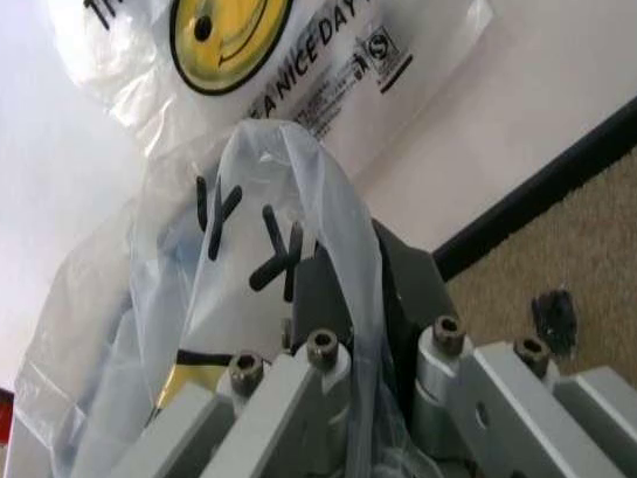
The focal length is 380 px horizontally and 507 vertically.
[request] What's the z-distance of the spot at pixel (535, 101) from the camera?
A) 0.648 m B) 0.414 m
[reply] B
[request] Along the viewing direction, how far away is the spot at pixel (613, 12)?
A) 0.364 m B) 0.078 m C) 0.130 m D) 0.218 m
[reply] A
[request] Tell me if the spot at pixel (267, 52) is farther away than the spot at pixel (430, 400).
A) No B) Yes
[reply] B
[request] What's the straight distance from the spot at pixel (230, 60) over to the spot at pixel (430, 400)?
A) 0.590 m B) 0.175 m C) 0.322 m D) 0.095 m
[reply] C
